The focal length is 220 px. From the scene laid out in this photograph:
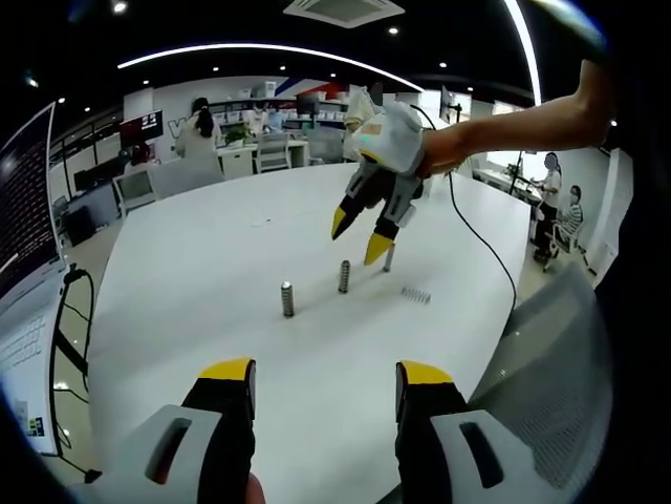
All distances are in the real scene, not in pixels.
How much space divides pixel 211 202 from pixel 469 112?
6.136 meters

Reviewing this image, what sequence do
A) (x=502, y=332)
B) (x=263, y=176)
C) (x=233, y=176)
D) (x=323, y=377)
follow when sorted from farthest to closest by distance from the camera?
1. (x=233, y=176)
2. (x=263, y=176)
3. (x=502, y=332)
4. (x=323, y=377)

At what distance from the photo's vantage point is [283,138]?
8.985 ft

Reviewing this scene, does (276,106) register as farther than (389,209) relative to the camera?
Yes

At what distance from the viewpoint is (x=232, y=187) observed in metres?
0.891

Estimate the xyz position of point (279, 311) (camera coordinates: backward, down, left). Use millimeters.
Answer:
(-321, 74, 76)

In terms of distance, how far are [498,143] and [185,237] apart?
2.279 ft

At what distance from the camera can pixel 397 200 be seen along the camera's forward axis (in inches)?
10.07

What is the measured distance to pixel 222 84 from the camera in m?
3.581

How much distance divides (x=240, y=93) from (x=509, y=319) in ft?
19.914

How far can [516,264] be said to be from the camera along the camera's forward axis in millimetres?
460

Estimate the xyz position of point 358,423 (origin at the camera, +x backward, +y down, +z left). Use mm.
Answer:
(-189, 172, -30)

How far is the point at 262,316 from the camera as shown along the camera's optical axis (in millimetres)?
310

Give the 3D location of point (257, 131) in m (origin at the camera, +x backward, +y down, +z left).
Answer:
(-3.611, -2.522, 1.414)

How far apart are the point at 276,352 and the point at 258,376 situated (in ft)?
0.136

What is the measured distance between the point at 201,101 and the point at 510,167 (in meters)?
4.846

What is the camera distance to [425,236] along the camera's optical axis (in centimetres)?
54.8

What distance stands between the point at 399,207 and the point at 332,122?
231.09 inches

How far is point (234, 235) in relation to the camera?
51.0cm

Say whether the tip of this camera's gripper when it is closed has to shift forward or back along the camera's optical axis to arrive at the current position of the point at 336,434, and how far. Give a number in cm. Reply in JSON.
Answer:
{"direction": "forward", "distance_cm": 6.2}

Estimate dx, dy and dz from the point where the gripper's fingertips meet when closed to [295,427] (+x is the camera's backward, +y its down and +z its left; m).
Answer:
(-0.066, 0.114, 0.040)

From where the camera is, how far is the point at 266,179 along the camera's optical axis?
3.257 feet

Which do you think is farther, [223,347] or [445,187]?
[445,187]

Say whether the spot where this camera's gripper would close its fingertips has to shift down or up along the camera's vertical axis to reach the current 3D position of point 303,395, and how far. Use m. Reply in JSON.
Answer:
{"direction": "down", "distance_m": 0.091}

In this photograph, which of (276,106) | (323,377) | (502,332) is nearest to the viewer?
(323,377)

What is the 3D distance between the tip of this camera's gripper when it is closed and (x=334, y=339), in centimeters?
17.4

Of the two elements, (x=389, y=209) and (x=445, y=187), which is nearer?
(x=389, y=209)
